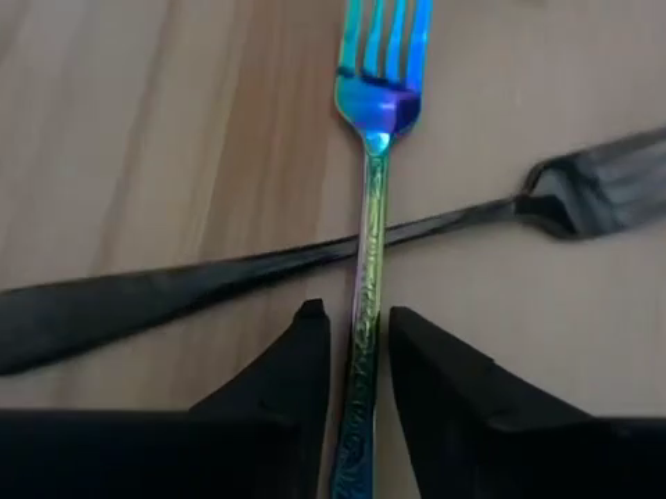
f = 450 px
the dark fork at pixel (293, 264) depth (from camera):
102mm
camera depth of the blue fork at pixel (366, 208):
102mm
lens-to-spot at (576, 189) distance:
116mm
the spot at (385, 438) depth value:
95mm
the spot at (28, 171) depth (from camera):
101mm
